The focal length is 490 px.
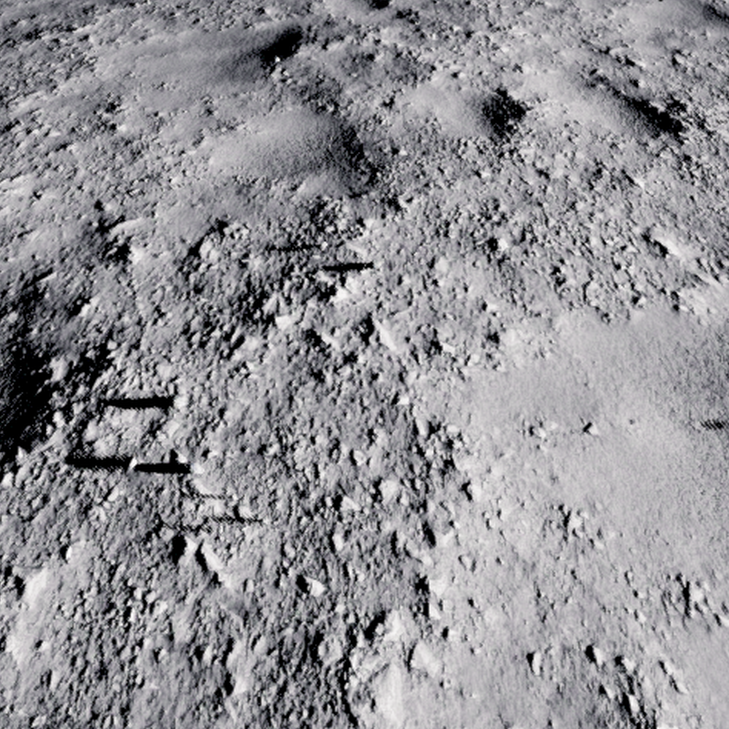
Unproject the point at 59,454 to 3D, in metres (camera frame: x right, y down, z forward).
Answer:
(-1.10, 0.32, 1.70)

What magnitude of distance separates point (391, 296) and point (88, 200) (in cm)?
178

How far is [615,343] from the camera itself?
2.19 m

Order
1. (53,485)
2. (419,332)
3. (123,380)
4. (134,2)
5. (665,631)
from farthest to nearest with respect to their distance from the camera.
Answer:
(134,2) > (419,332) > (123,380) > (53,485) > (665,631)

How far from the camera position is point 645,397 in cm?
203

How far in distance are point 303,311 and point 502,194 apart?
1.40 metres

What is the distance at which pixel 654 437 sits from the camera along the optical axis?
6.32 ft

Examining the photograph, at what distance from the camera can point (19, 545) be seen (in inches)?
59.5

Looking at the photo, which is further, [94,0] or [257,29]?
[94,0]

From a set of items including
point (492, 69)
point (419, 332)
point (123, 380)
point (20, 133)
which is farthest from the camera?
point (492, 69)

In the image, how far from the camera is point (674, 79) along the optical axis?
3.86m

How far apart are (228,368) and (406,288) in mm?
898

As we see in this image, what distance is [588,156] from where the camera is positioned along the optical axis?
3103mm

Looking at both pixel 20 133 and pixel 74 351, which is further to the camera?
pixel 20 133

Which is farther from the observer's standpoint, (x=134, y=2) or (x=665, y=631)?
(x=134, y=2)

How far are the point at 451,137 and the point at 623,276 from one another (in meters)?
1.40

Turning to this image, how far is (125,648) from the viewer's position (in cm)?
137

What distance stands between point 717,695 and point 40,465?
7.16 feet

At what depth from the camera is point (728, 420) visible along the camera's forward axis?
6.57 ft

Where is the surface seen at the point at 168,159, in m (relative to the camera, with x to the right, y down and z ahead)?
(-1.20, -1.25, 2.86)

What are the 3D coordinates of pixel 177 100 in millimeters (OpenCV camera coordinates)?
(-1320, -1857, 3306)

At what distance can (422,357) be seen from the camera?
81.1 inches

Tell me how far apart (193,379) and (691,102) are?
3959mm
